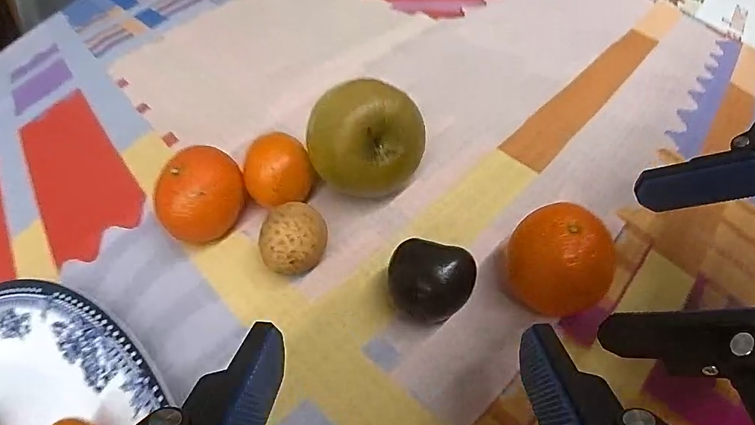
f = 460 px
What's the minimum gripper opening that fits around the small tan fruit at 293,237?

approx. 25 millimeters

What depth does the camera see the small tan fruit at 293,237 at?

approx. 160 millimeters

Camera-to-blue-and-white plate range?

approx. 140 millimeters

Can you measure the small tan fruit at 293,237 to the blue-and-white plate at 25,354?

approx. 136 millimeters

